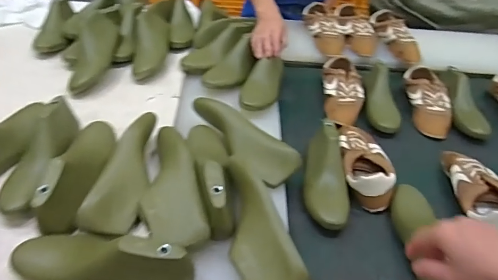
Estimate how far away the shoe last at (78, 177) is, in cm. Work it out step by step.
Edge pixels: (99, 120), (43, 234)
Physical span parallel to the image plane ≈ 21.8 cm
Span in the image = √((99 − 43)² + (234 − 120)²) = 127 px
Focal length ≈ 370 px
Distance from the camera = focal length × physical span / span in the image = 370 × 21.8 / 127 = 63.5 cm
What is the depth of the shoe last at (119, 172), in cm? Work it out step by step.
Edge pixels: (155, 115), (87, 231)
Physical span parallel to the image plane ≈ 23.7 cm
Span in the image = √((155 − 87)² + (231 − 115)²) = 134 px
Distance from the camera = focal length × physical span / span in the image = 370 × 23.7 / 134 = 65.4 cm
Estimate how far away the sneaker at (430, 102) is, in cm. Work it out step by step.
Edge pixels: (419, 65), (437, 139)
Physical span parallel to the image plane ≈ 20.2 cm
Span in the image = √((437 − 419)² + (139 − 65)²) = 76 px
Distance from the camera = focal length × physical span / span in the image = 370 × 20.2 / 76 = 98.3 cm
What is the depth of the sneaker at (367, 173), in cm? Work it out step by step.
Edge pixels: (341, 124), (386, 209)
Physical span parallel to the image plane ≈ 20.2 cm
Span in the image = √((386 − 341)² + (209 − 124)²) = 96 px
Distance from the camera = focal length × physical span / span in the image = 370 × 20.2 / 96 = 77.9 cm
